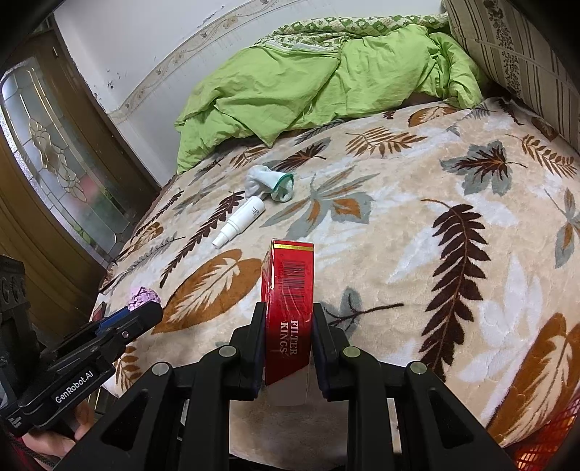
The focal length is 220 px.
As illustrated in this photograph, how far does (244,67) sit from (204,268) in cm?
59.4

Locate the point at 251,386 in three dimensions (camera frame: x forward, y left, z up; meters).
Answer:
(0.065, 0.012, -0.046)

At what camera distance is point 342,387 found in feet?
0.21

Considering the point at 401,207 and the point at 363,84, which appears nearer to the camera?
the point at 401,207

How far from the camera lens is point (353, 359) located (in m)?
0.07

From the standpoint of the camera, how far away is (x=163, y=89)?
2.485 feet

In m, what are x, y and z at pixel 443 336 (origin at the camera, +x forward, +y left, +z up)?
(0.121, -0.113, -0.062)

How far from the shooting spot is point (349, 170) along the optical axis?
12.66 inches

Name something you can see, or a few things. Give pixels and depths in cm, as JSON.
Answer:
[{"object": "glossy red cigarette pack", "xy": [288, 290], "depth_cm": 10.9}]

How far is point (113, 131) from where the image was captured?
0.80m

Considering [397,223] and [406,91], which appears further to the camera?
[406,91]

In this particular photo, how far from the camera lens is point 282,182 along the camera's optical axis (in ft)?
1.02

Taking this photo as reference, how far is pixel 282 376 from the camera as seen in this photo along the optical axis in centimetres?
9.6

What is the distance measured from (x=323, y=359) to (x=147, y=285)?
380 millimetres

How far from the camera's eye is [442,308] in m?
0.13

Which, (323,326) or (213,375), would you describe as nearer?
(213,375)

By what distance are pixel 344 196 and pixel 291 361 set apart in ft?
0.78

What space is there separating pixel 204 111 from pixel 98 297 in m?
0.65
